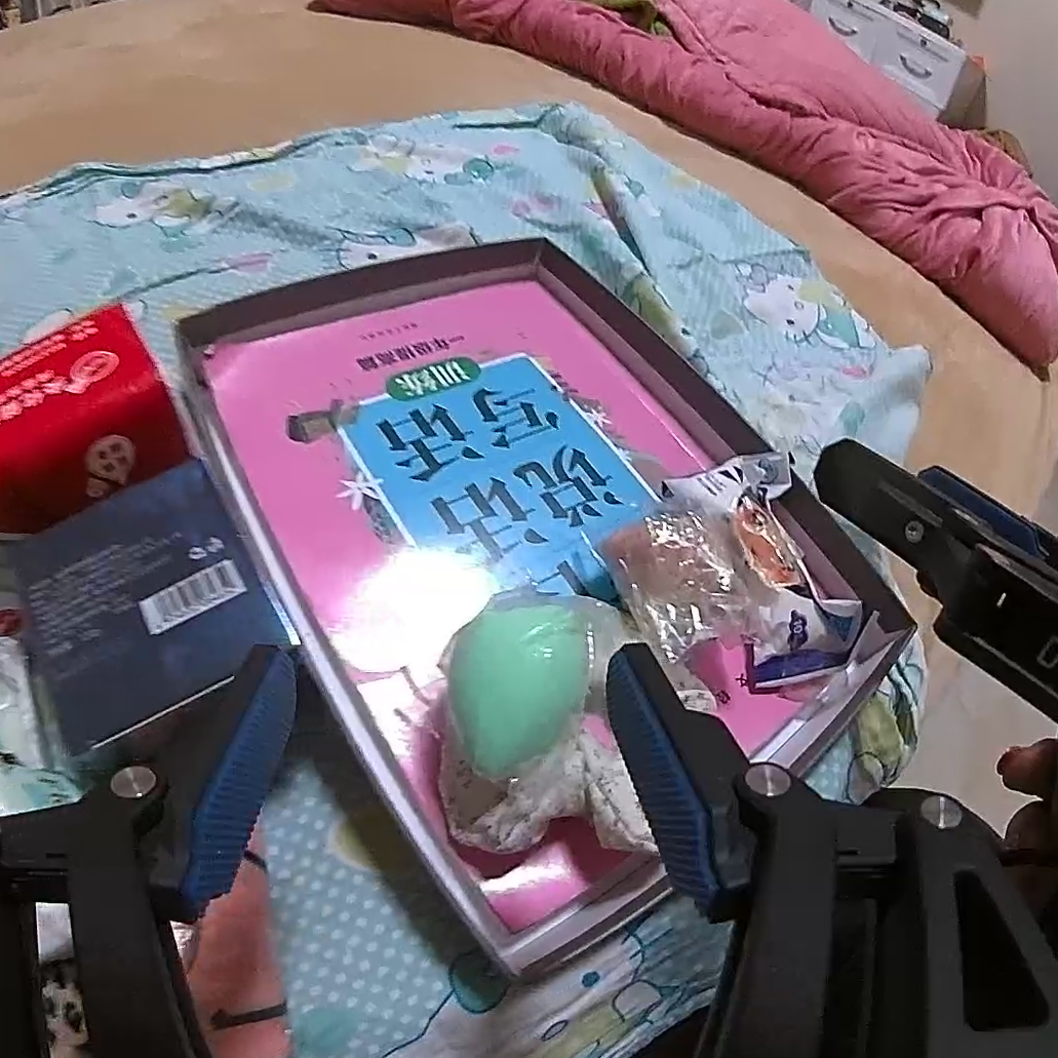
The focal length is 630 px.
Tell me how wide the mint-green egg-shaped sponge @ (515, 662) is. (in cm) Reply in plain English. Answer: About 4.0 centimeters, judging by the image.
Now determine: the mint-green egg-shaped sponge @ (515, 662) or the pink quilt @ (755, 74), which is farther from the camera? Reply in plain English. Answer: I think the pink quilt.
